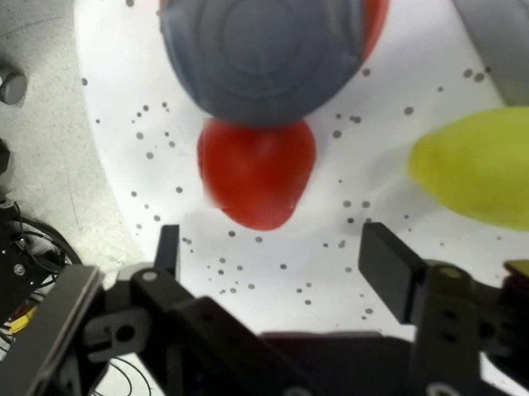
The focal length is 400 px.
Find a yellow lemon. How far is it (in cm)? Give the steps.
Location: (484, 163)
Endpoints: (483, 113), (483, 221)
Apparent size = 221 − 113 = 108 px
True size ≈ 3.4 cm
Depth = focal length × true size / apparent size = 400 × 3.4 / 108 = 12.6 cm
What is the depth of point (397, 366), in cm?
8.5
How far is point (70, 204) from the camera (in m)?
0.87
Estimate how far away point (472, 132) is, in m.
0.12
